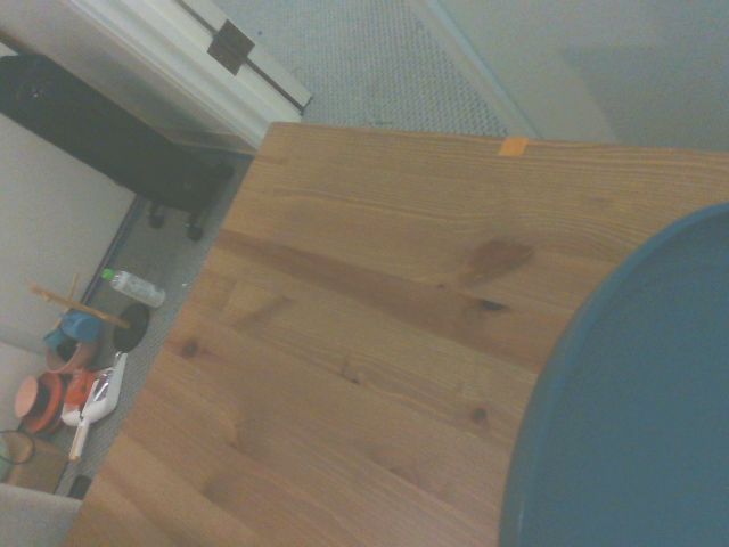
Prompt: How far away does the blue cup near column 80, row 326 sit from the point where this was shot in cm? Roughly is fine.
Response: 197 cm.

